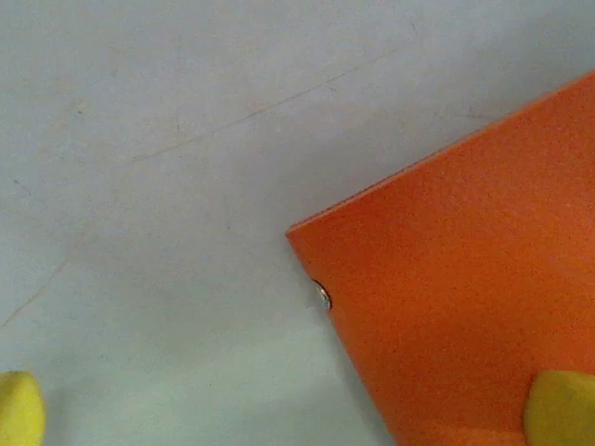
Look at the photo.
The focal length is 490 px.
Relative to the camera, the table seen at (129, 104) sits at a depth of 10.0 centimetres.
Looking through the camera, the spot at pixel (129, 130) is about 10.0 centimetres away.
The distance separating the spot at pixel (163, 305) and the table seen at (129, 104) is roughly 4.3 centimetres.
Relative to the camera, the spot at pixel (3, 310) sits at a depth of 10.3 centimetres.
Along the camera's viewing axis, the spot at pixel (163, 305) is 10.3 centimetres out.
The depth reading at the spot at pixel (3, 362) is 10.4 centimetres.
